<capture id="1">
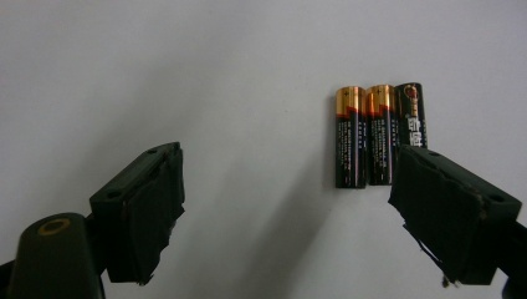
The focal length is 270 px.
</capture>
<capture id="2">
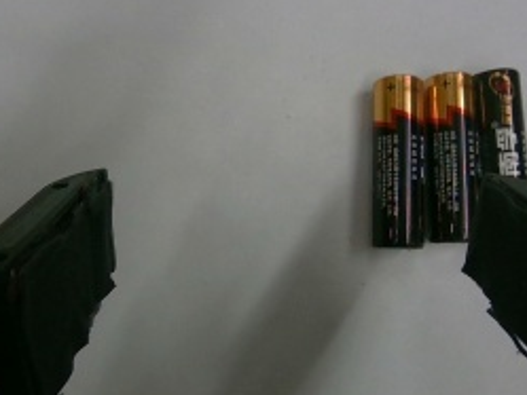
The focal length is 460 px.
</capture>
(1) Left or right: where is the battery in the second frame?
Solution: right
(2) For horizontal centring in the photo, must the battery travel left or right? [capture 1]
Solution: left
